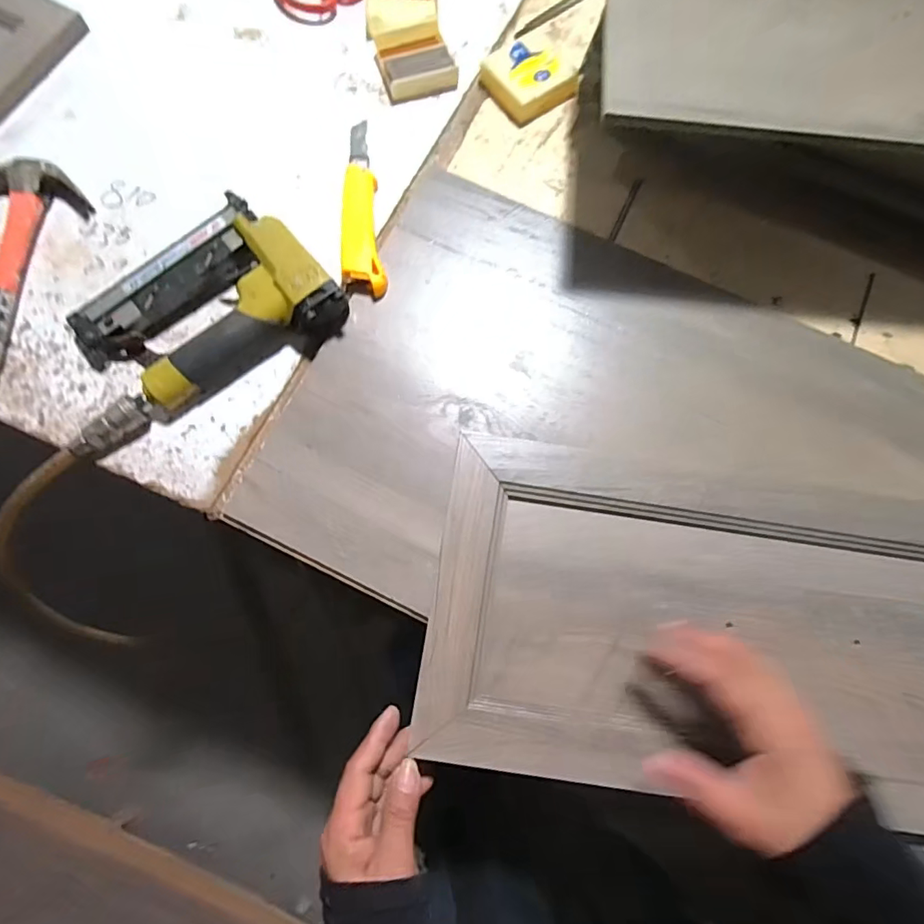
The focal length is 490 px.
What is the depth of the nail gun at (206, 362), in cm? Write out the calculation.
Edges: (68, 450), (349, 306)
True size across the line of sight ≈ 26.2 cm
Size in pixels = √((349 - 68)² + (450 - 306)²) = 316 px
Distance from the camera = focal length × true size / size in pixels = 490 × 26.2 / 316 = 40.6 cm
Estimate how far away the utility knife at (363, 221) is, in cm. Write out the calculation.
Edges: (355, 124), (373, 301)
True size across the line of sight ≈ 16.4 cm
Size in pixels = √((373 - 355)² + (301 - 124)²) = 178 px
Distance from the camera = focal length × true size / size in pixels = 490 × 16.4 / 178 = 45.1 cm
